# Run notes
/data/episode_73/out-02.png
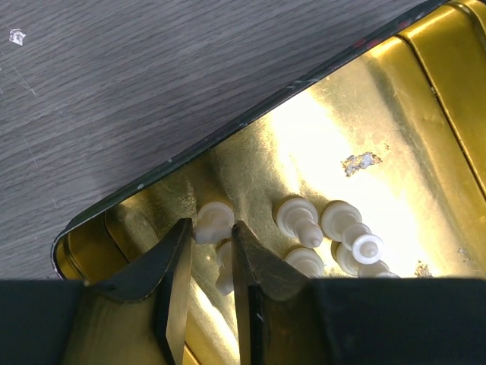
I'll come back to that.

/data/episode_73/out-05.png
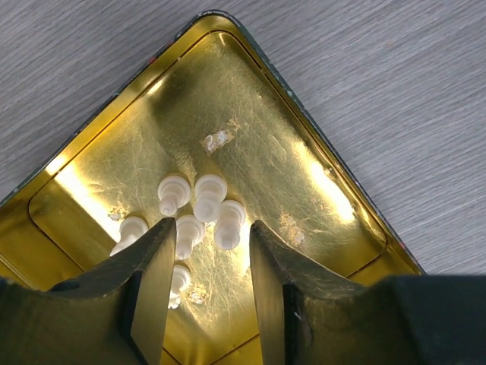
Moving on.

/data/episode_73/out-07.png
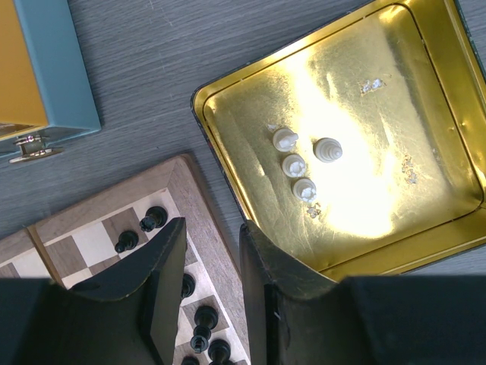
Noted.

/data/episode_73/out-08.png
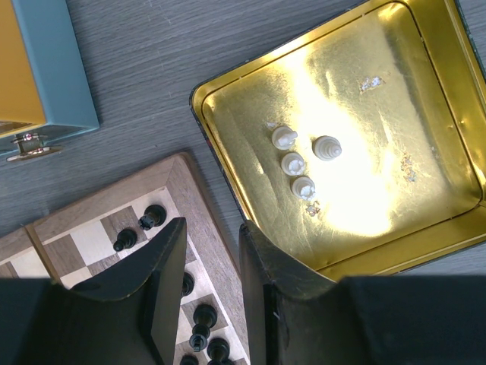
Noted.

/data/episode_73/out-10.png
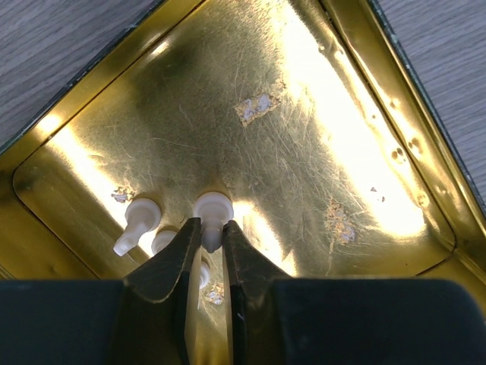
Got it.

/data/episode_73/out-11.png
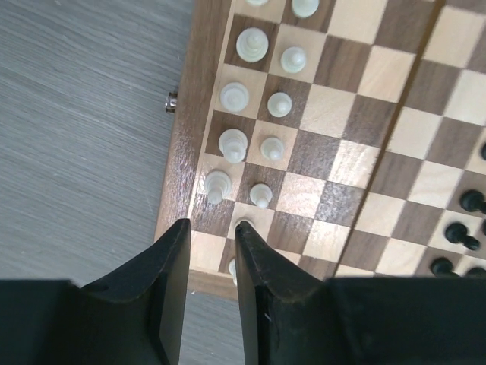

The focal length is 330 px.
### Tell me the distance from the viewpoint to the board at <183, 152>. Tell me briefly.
The camera is 23.2 cm from the board at <183, 152>.

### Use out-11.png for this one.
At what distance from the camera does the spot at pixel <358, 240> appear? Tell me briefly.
Roughly 25.4 cm from the viewpoint.

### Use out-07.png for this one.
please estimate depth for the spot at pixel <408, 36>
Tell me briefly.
About 25.1 cm from the camera.

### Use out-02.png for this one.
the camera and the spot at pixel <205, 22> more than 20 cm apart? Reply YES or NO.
NO

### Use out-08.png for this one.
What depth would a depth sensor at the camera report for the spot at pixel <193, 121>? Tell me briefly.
Roughly 27.0 cm from the viewpoint.

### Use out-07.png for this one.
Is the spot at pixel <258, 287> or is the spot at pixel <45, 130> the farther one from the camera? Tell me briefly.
The spot at pixel <45, 130> is more distant.

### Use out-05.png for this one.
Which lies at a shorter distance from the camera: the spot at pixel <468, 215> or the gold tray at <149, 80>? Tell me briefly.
That's the gold tray at <149, 80>.

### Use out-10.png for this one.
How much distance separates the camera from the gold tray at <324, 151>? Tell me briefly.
15.6 cm from the camera.

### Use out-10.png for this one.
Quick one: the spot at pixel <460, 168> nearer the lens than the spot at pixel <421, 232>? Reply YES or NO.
YES

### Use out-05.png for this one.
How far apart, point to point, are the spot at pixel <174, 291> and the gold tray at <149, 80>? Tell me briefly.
~12.6 cm

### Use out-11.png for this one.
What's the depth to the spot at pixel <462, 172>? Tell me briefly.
That's 24.1 cm.

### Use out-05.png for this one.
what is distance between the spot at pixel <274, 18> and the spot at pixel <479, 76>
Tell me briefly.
roughly 11.7 cm

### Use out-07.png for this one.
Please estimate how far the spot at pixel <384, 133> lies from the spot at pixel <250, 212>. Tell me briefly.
12.1 cm

